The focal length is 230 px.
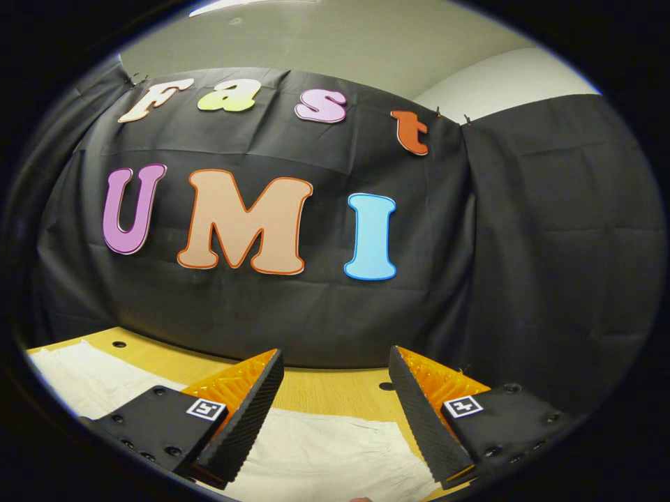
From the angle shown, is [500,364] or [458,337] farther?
[458,337]

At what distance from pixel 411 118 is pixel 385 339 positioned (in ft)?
3.24

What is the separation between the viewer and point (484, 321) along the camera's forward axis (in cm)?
69.0

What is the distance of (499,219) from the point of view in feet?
2.33

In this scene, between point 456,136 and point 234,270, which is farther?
point 456,136

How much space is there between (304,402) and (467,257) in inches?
31.50

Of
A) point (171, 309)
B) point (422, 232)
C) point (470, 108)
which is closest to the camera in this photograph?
point (171, 309)

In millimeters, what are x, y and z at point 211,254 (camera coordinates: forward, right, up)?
(504, -313, -9)

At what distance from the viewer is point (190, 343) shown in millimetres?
510

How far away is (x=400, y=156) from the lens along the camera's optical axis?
722mm

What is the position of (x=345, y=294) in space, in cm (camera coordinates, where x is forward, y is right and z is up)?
(61.7, 2.9, -13.9)

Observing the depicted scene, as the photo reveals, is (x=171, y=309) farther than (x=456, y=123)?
No

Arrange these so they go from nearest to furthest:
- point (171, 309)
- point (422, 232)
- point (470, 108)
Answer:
point (171, 309) < point (422, 232) < point (470, 108)

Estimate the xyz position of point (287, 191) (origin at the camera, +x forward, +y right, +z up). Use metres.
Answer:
(0.562, -0.124, 0.179)

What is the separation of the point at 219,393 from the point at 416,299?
690 mm

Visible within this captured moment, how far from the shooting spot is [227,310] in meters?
0.54

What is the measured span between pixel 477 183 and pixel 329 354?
38.68 inches

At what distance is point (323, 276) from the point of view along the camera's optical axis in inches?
23.66

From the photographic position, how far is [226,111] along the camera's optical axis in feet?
1.74

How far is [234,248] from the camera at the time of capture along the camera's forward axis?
51.8 cm

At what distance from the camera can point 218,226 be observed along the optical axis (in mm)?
505

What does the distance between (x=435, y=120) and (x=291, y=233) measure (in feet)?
3.08

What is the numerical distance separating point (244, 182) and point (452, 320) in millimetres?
882
